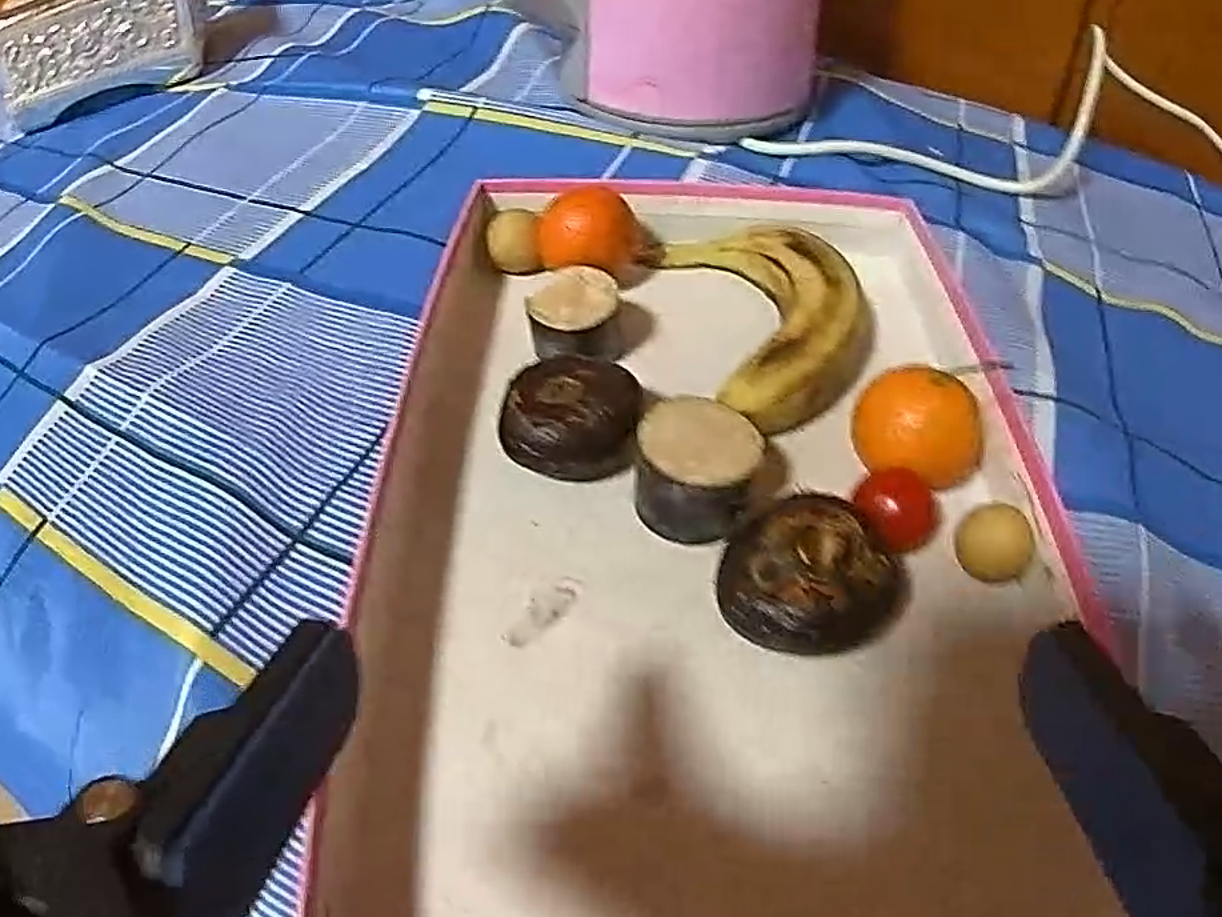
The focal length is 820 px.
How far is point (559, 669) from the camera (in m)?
0.199
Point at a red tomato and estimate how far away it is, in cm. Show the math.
Pixel: (896, 508)
Endpoints: (874, 473), (926, 540)
Apparent size = √((926 − 874)² + (540 − 473)²) = 85 px
Real size ≈ 2.5 cm
Depth = focal length × real size ÷ apparent size = 820 × 2.5 ÷ 85 = 24.1 cm
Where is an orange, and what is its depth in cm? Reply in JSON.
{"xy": [589, 228], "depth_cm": 29.8}
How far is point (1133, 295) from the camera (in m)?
0.364
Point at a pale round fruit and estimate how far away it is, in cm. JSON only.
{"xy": [996, 541], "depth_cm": 21.9}
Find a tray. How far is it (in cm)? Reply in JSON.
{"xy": [416, 377], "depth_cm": 24.0}
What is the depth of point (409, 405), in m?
0.233
